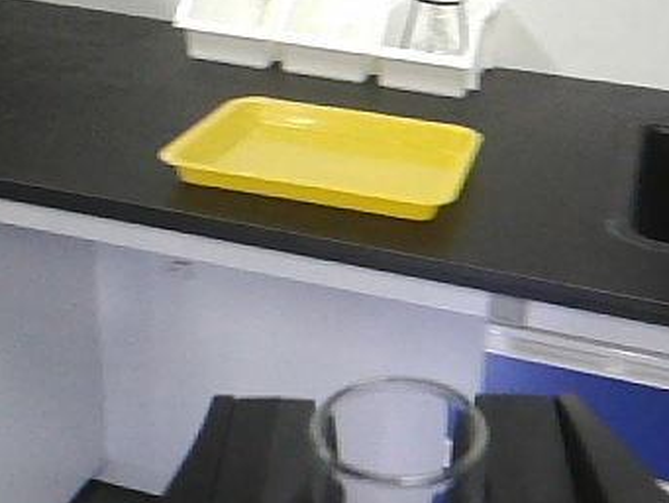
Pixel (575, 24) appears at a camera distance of 152.8 centimeters.
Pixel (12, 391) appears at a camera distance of 140.2 centimeters.
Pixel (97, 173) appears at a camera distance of 109.4 centimeters.
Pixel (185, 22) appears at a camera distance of 149.1 centimeters.
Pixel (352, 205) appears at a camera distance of 102.4 centimeters.
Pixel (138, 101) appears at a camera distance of 133.2 centimeters.
